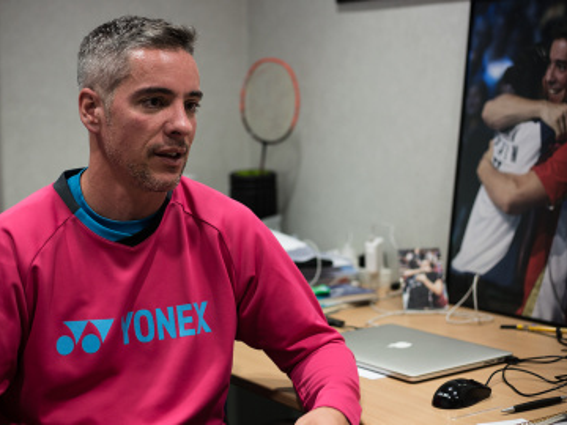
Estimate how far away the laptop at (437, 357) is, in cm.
173.3
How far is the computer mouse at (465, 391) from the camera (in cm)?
146.7
